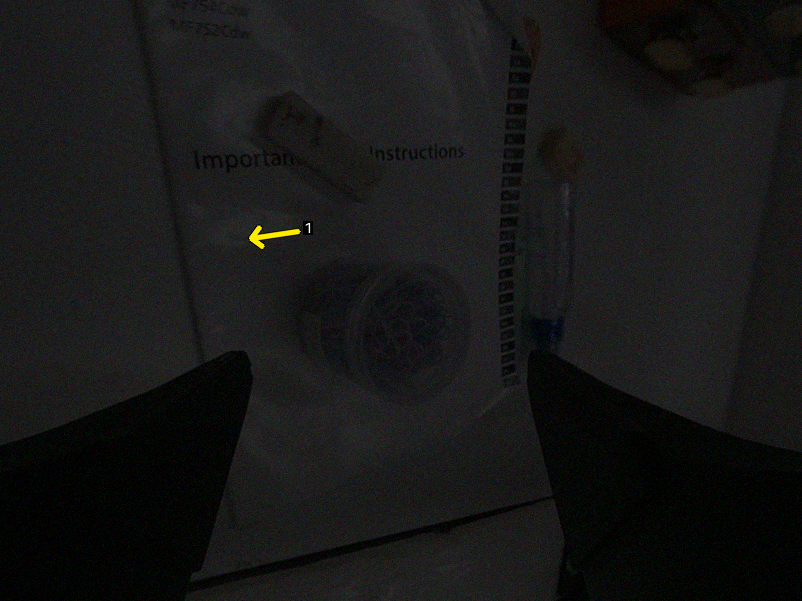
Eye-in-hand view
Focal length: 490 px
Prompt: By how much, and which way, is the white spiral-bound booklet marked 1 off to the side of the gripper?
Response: 59 millimeters left, approximately.

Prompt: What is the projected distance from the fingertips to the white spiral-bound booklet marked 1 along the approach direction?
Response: Looks like 73 millimeters.

